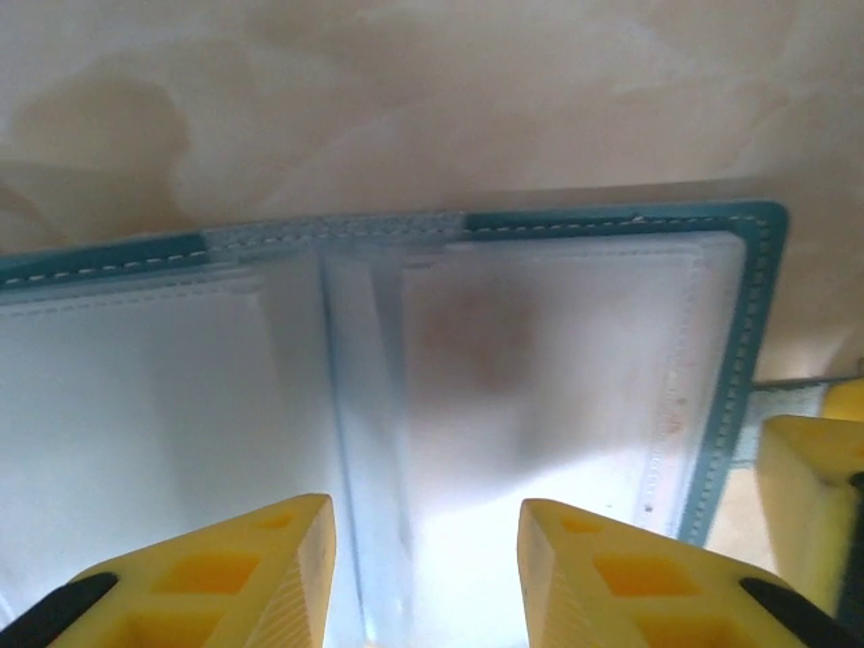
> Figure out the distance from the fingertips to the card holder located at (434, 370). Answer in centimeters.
2.7
